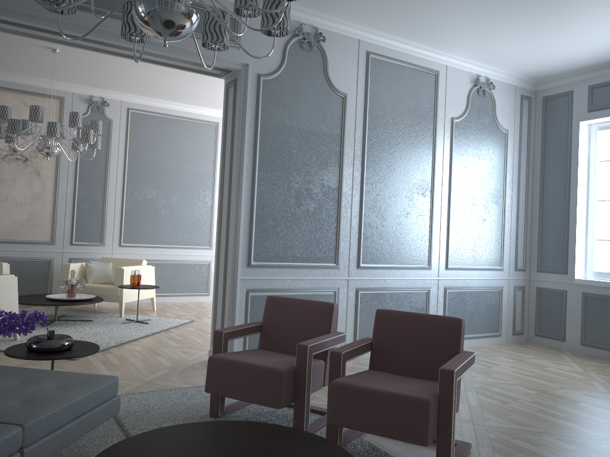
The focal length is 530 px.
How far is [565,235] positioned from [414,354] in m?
3.39

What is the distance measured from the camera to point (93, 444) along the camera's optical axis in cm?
236

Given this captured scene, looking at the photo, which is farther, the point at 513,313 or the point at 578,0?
the point at 513,313

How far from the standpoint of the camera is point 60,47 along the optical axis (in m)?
5.22

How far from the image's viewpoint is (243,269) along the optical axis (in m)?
3.86

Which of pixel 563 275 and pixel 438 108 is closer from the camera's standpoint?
pixel 438 108

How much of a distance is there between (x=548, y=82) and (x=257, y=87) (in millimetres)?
3324

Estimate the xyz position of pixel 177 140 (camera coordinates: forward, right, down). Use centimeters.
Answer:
(733, -177, -110)

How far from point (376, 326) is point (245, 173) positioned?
5.44 feet

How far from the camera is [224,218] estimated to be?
3.98 meters

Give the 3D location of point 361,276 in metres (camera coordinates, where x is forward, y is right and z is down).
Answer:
(4.43, 0.48, 0.48)

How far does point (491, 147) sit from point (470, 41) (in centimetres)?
116

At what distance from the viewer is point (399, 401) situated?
2150mm

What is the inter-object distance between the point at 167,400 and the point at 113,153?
15.2 ft

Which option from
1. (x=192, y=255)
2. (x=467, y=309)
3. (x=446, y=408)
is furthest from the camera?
(x=192, y=255)

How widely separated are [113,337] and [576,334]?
4.36m

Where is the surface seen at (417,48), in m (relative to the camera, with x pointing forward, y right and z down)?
(4.73, 1.01, -1.53)

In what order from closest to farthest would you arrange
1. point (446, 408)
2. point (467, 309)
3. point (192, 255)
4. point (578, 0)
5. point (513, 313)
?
1. point (446, 408)
2. point (578, 0)
3. point (467, 309)
4. point (513, 313)
5. point (192, 255)

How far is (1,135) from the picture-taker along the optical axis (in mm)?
5003

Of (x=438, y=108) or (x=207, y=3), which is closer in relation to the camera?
(x=207, y=3)

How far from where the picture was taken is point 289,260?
13.3 feet

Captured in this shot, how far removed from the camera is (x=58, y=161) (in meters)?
6.53

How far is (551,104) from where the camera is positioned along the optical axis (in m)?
5.48
